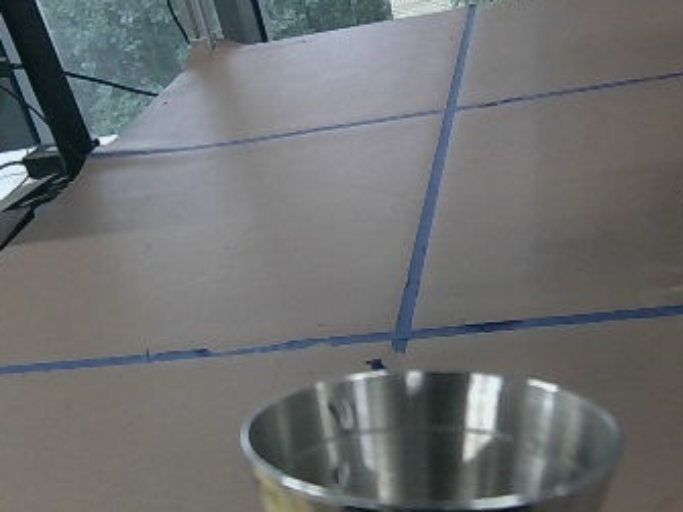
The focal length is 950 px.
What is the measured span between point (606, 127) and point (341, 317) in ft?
1.077

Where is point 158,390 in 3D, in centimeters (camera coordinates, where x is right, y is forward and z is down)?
(-11.6, 60.1, 8.5)

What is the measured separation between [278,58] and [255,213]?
1.648ft

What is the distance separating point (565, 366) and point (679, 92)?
0.418m

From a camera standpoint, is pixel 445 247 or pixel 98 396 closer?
pixel 98 396

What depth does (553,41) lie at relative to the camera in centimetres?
106.1

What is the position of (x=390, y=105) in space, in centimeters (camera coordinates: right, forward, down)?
(5.1, 99.3, -15.8)

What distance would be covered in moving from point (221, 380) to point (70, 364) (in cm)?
12.8

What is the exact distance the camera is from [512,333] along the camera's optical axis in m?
0.568

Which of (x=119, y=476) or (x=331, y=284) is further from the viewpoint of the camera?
(x=331, y=284)

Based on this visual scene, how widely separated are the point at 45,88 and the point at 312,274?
55.4 centimetres

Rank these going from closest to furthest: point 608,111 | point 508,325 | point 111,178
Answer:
point 508,325, point 608,111, point 111,178

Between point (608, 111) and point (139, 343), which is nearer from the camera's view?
point (139, 343)

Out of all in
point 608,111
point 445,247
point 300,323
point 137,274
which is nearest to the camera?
point 300,323

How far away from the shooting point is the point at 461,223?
71.2cm

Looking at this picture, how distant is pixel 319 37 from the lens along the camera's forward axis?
1322mm

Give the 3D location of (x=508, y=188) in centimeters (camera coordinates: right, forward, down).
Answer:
(13.2, 74.8, -5.3)

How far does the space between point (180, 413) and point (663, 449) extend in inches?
10.97

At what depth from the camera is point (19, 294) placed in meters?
0.777

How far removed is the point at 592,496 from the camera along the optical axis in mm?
192

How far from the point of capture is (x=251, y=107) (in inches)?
43.13

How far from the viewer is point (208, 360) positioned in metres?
0.620

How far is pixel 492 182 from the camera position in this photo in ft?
2.513
